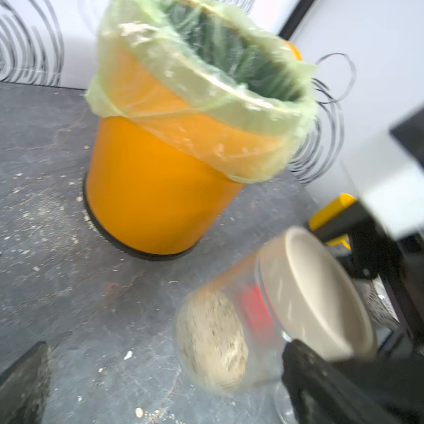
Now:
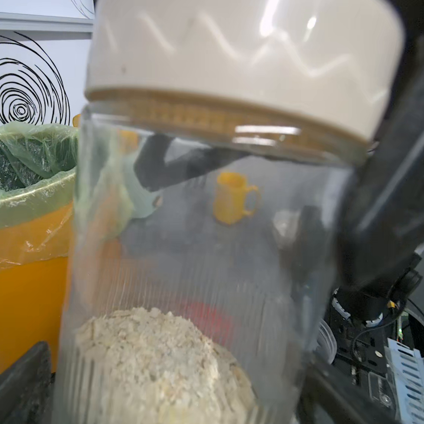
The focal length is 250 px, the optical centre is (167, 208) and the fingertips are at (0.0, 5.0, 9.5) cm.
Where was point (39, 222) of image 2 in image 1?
[246, 137]
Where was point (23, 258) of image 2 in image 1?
[205, 155]
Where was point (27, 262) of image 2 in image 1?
[202, 160]
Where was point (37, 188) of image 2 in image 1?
[268, 105]
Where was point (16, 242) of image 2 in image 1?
[215, 139]
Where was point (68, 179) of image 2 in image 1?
[294, 114]
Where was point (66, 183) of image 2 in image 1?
[290, 117]
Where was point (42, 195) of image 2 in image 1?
[269, 115]
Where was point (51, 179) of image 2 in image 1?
[280, 103]
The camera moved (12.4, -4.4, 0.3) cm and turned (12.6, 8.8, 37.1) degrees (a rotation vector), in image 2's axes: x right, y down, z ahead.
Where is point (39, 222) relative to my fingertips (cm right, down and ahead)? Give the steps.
Same point in image 1: (246, 137)
Lens distortion: small
With the camera's turn undone = (246, 137) rotated by (-12.6, -8.8, -37.1) degrees = (167, 172)
Parallax in x = 167 - 39 = 128 px
Pixels from centre = 167 - 167 = 0 px
Depth = (focal length × move right - pixels from centre × move ahead) / parallax = (250 × 12.4 - 0 × 0.3) / 128 = (3100 - 0) / 128 = 3100 / 128 = 24.2 cm
Right of the camera = (x - centre x) × depth / focal length = (39 - 167) × 24.2 / 250 = -12.4 cm
Down from the camera = (y - centre y) × depth / focal length = (222 - 208) × 24.2 / 250 = 1.4 cm
From the fingertips = (right, down, depth) - fingertips = (-12.4, 1.4, 24.2) - (0.0, 5.0, 9.5) = (-12.4, -3.6, 14.7) cm
Would the fingertips close on that exact spot? no
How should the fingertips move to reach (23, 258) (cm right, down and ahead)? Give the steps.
Same point in image 1: (205, 155)
Lens distortion: small
With the camera's turn undone = (205, 155) rotated by (-12.6, -8.8, -37.1) degrees = (147, 207)
Parallax in x = 147 - 23 = 124 px
Pixels from centre = 147 - 167 = -20 px
Depth = (focal length × move right - pixels from centre × move ahead) / parallax = (250 × 12.4 - (-20) × 0.3) / 124 = (3100 - (-6)) / 124 = 3106 / 124 = 25.0 cm
Right of the camera ≈ -14.4 cm
Down from the camera ≈ 4.7 cm
From the fingertips = (right, down, depth) - fingertips = (-14.4, 4.7, 25.0) - (0.0, 5.0, 9.5) = (-14.4, -0.3, 15.5) cm
Would the fingertips close on that exact spot? no
